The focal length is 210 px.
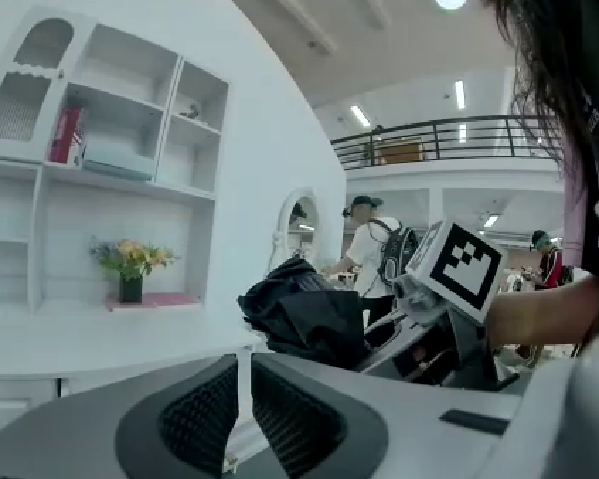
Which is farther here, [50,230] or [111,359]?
[50,230]

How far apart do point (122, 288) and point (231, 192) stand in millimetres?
850

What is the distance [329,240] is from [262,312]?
7.333 feet

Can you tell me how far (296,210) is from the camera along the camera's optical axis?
6.093 ft

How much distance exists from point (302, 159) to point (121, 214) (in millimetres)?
1566

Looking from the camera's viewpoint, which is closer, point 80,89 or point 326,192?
point 80,89

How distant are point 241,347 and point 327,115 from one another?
6.048m

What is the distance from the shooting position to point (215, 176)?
3.042 ft

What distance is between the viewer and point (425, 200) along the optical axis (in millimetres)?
4084

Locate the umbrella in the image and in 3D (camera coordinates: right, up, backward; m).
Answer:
(303, 312), at (0.005, -0.061, -0.176)

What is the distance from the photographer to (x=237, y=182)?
1.312 metres

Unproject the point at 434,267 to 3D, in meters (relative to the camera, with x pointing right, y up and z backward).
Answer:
(0.115, -0.021, -0.176)

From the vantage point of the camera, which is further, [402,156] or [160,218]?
[402,156]

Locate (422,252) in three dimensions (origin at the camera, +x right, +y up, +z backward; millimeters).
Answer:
(122, -12, -208)

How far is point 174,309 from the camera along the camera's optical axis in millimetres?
783

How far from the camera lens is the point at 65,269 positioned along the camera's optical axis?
540mm

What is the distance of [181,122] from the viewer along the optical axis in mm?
790

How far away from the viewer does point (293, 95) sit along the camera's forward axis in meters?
1.824
